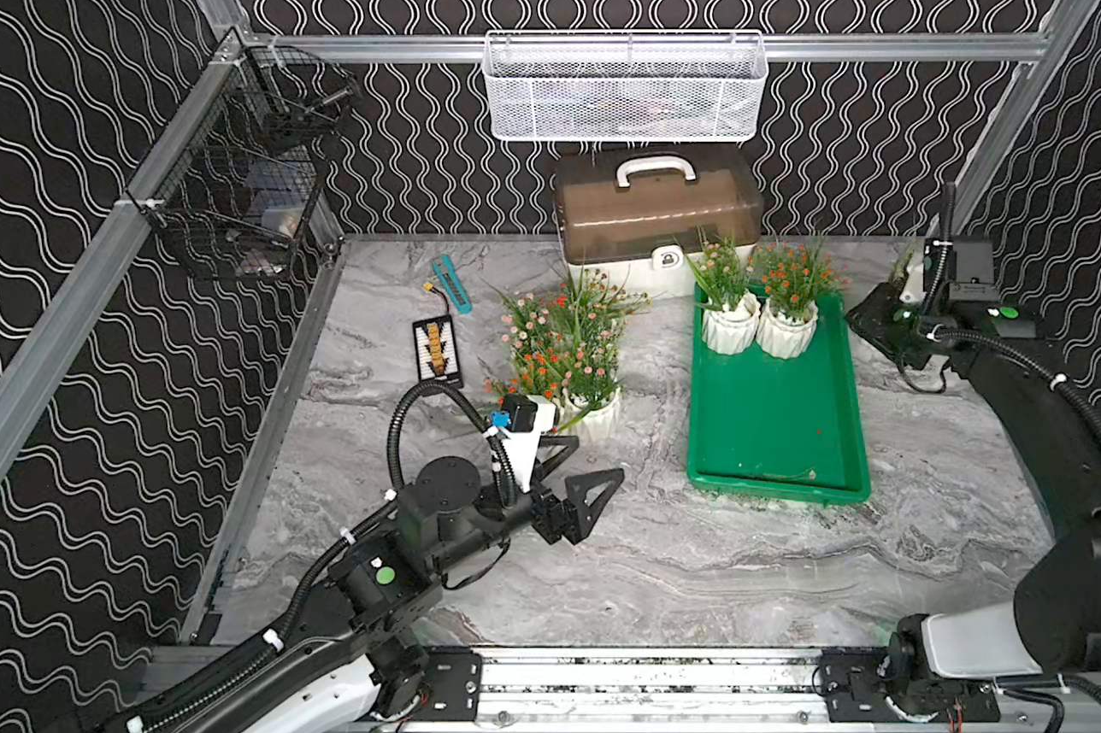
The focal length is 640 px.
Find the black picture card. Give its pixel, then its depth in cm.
(440, 368), 102.3 cm
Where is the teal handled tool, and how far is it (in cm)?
(462, 296), 112.9 cm
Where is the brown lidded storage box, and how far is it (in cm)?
(638, 214), 96.8 cm
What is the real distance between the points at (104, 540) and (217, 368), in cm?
27.0
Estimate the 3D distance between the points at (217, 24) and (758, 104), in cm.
77.7
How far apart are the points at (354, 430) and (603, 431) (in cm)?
38.4
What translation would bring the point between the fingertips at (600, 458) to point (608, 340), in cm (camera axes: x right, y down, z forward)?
1.0, -12.3, 18.3
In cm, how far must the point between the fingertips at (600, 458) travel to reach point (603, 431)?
22.6
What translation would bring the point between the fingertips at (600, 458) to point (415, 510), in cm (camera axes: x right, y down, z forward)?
-15.7, 0.2, -17.7
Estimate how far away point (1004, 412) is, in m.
0.546
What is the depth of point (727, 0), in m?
0.927
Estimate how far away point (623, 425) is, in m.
0.976
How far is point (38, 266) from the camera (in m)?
0.617
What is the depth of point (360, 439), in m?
0.965
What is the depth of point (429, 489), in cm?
55.8
